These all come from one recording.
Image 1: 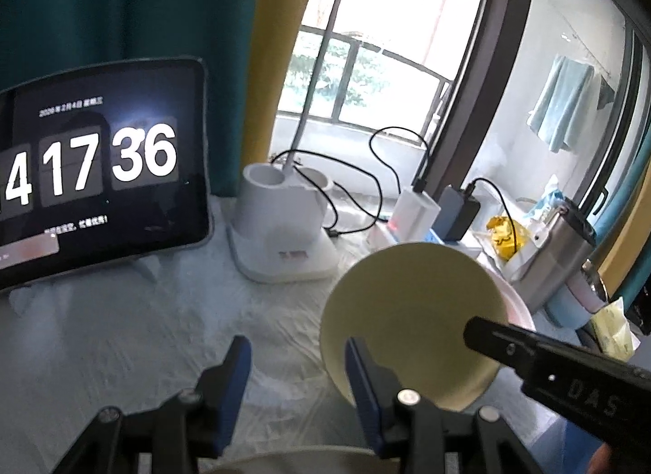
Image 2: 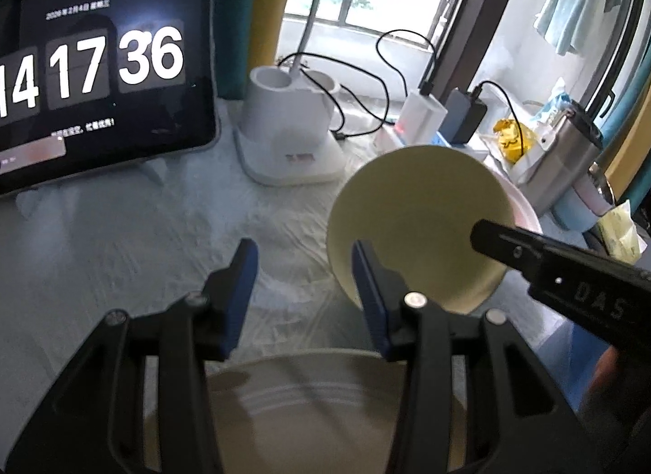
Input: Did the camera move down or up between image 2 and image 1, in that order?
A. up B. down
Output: A
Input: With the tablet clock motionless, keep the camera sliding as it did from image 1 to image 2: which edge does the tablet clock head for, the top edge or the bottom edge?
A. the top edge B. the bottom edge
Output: A
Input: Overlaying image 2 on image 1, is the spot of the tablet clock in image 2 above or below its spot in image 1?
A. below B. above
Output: B
